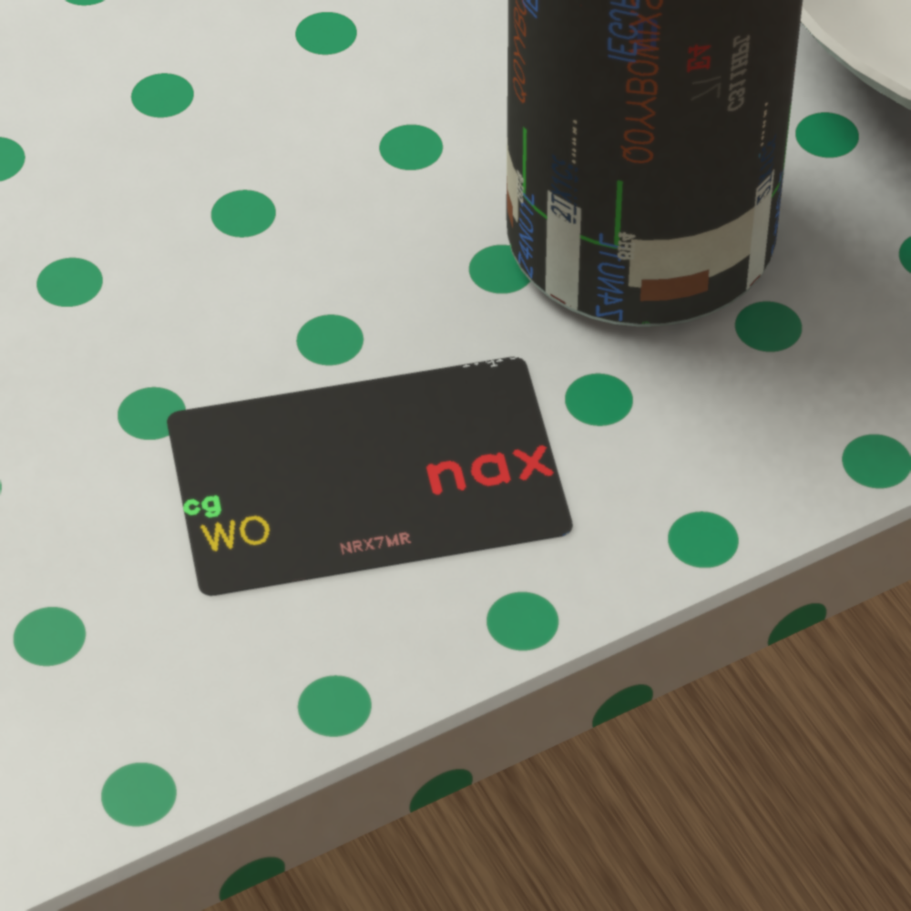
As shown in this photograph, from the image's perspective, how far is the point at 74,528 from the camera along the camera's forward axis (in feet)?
2.309

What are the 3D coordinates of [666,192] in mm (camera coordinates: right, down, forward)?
(48, -59, 699)

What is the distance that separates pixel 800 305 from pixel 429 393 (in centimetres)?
9.3

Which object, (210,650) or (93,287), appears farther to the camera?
(93,287)

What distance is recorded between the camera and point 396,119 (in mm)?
784

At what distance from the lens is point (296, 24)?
0.806m

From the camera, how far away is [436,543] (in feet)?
2.295

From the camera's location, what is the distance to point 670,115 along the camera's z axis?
0.679 meters

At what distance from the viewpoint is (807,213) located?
763mm

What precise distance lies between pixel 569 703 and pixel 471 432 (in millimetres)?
71

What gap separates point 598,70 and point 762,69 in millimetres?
37

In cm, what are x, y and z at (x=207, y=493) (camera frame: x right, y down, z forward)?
(-5.7, 0.9, 70.9)

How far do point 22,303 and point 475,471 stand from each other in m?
0.121

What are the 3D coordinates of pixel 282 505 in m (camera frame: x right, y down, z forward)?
(-0.039, 0.011, 0.706)

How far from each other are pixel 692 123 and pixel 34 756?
0.199m

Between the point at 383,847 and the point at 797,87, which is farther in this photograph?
the point at 383,847

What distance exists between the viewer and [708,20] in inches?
25.93

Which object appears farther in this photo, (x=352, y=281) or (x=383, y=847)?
(x=383, y=847)

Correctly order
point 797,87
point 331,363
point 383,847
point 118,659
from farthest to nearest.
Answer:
point 383,847
point 797,87
point 331,363
point 118,659

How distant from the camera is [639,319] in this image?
0.733 metres

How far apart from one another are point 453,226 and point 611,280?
0.180 ft

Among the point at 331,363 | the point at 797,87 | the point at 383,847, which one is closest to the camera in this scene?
the point at 331,363

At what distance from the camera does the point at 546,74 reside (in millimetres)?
685
